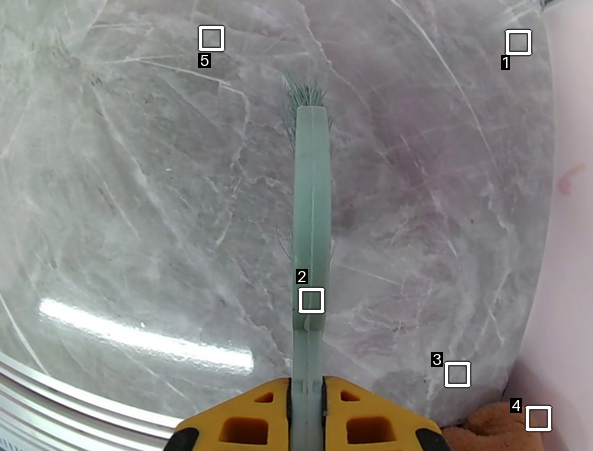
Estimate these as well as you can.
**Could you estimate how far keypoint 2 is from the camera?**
7.9 centimetres

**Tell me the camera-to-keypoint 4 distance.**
29.9 centimetres

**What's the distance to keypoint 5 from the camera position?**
24.3 centimetres

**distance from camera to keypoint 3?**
30.6 centimetres

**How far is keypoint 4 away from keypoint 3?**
18.4 centimetres

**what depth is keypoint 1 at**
30.6 centimetres

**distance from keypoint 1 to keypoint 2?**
43.9 centimetres

